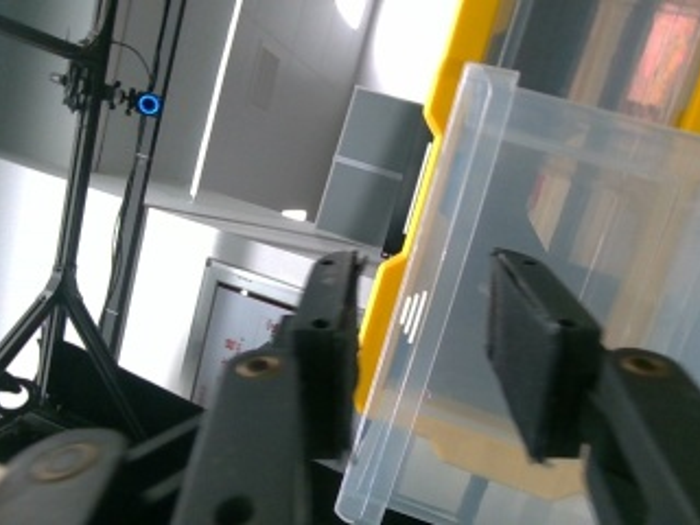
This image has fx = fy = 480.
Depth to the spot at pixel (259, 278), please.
60.1 inches.
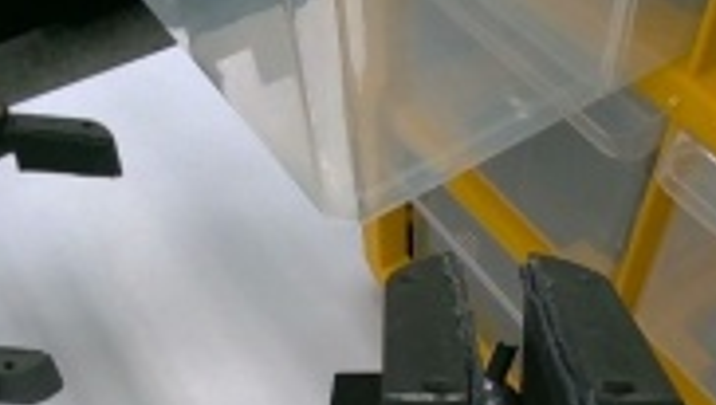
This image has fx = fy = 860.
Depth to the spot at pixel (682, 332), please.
9.3 inches.
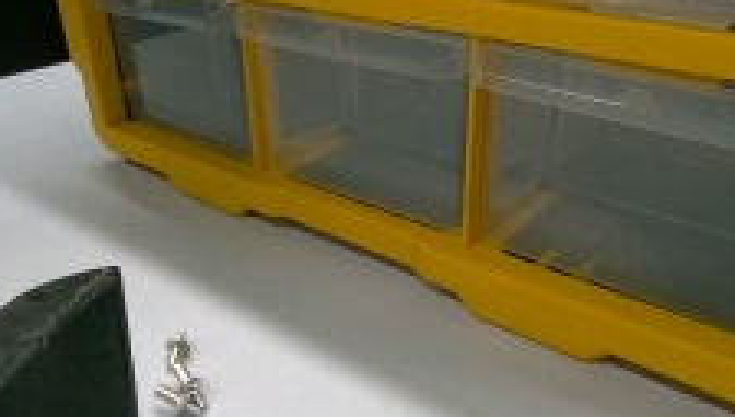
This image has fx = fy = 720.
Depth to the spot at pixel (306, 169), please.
13.3 inches.
